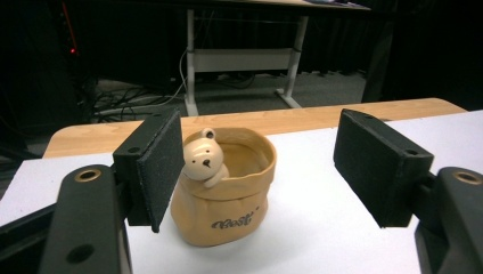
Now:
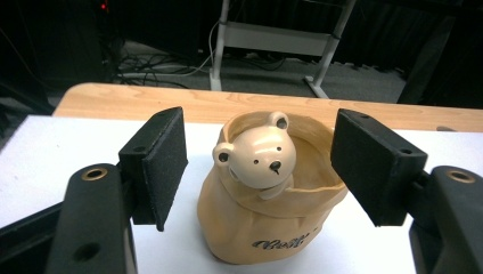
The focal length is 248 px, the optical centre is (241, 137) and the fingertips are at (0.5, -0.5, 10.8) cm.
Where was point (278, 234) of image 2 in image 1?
[227, 214]
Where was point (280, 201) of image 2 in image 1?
[220, 188]
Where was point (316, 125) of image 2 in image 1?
[250, 133]
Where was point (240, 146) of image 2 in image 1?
[184, 154]
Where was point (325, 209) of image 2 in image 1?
[258, 190]
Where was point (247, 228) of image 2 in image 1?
[204, 213]
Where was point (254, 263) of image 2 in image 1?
[220, 243]
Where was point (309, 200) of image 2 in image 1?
[241, 184]
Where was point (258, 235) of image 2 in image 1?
[213, 218]
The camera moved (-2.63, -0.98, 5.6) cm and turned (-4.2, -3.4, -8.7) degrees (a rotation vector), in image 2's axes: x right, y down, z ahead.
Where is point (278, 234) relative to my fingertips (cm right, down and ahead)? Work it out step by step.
Same point in image 1: (227, 214)
Lens distortion: small
Corrected for the turn = (227, 214) rotated by (4.2, 3.4, 8.7) degrees = (232, 193)
Parallax in x = 232 − 278 = -46 px
Pixels from centre = 232 − 241 = -9 px
Depth = (focal length × move right − pixels from centre × move ahead) / parallax = (248 × (-2.63) − (-9) × 5.6) / (-46) = (-652.24 − (-50.4)) / (-46) = -601.84 / (-46) = 13.1 cm
Right of the camera = (x − centre x) × depth / focal length = (278 − 241) × 13.1 / 248 = 2.0 cm
Down from the camera = (y − centre y) × depth / focal length = (234 − 137) × 13.1 / 248 = 5.1 cm
Offset = (right, down, depth) − fingertips = (2.0, 5.1, 13.1) − (0.5, -0.5, 10.8) = (1.5, 5.6, 2.3) cm
Between the fingers? no
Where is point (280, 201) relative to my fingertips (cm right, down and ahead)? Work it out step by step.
Same point in image 1: (220, 188)
Lens distortion: small
Corrected for the turn = (220, 188) rotated by (4.2, 3.4, 8.7) degrees = (229, 167)
Parallax in x = 229 − 280 = -51 px
Pixels from centre = 229 − 241 = -12 px
Depth = (focal length × move right − pixels from centre × move ahead) / parallax = (248 × (-2.63) − (-12) × 5.6) / (-51) = (-652.24 − (-67.2)) / (-51) = -585.04 / (-51) = 11.5 cm
Right of the camera = (x − centre x) × depth / focal length = (280 − 241) × 11.5 / 248 = 1.8 cm
Down from the camera = (y − centre y) × depth / focal length = (201 − 137) × 11.5 / 248 = 3.0 cm
Offset = (right, down, depth) − fingertips = (1.8, 3.0, 11.5) − (0.5, -0.5, 10.8) = (1.3, 3.5, 0.7) cm
Between the fingers? no
